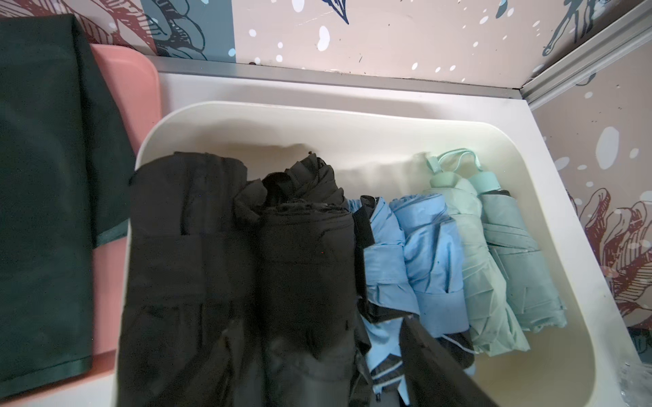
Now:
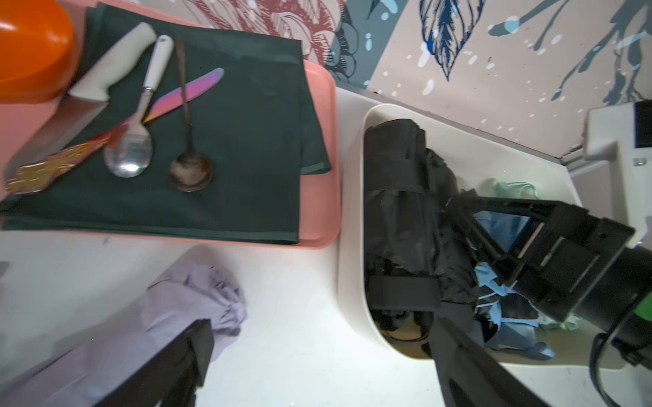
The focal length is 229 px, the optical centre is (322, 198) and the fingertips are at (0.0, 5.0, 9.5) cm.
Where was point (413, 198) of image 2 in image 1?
[185, 315]
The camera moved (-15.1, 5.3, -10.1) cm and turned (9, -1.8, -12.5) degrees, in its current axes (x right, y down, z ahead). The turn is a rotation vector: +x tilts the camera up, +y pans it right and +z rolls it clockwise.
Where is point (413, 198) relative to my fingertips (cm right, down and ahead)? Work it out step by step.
Match in image 1: (185, 315)
Lens distortion: small
With the camera's turn undone = (185, 315) rotated by (-9, 1.8, 12.5) degrees = (156, 326)
Parallax in x = 156 - 413 = -257 px
Pixels from centre = 156 - 322 = -166 px
Depth = (focal length × move right - pixels from centre × move ahead) / parallax = (229 × (-15.1) - (-166) × (-10.1)) / (-257) = (-3457.9 - 1676.6) / (-257) = -5134.5 / (-257) = 20.0 cm
Right of the camera = (x - centre x) × depth / focal length = (413 - 322) × 20.0 / 229 = 7.9 cm
Down from the camera = (y - centre y) × depth / focal length = (198 - 198) × 20.0 / 229 = 0.0 cm
From the fingertips = (right, down, depth) - fingertips = (7.9, 0.0, 20.0) - (0.0, 5.0, 9.5) = (7.9, -5.0, 10.5) cm
Between the fingers? no
